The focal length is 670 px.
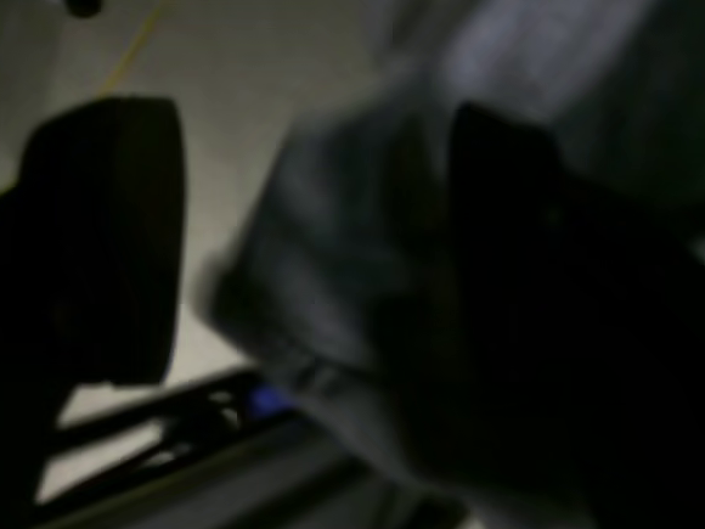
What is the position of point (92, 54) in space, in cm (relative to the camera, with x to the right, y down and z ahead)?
(-55.1, -44.5, 134.8)

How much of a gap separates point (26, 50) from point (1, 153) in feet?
0.805

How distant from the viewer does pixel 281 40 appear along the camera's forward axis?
1.133 metres

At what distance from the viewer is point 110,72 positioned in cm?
132.8

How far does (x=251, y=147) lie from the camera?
3.876 feet

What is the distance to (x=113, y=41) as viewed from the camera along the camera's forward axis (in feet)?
4.317

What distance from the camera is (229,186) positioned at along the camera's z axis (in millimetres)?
1208

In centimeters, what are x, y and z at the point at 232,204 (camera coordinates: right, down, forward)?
(-22.1, -11.0, 120.8)

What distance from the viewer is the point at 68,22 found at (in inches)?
53.99

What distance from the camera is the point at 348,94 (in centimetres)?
108.4

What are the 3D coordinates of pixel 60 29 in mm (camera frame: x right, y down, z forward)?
(-642, -513, 1384)

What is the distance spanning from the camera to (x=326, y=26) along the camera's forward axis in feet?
3.577

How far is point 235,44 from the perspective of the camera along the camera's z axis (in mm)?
1178

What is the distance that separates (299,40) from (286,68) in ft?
0.174
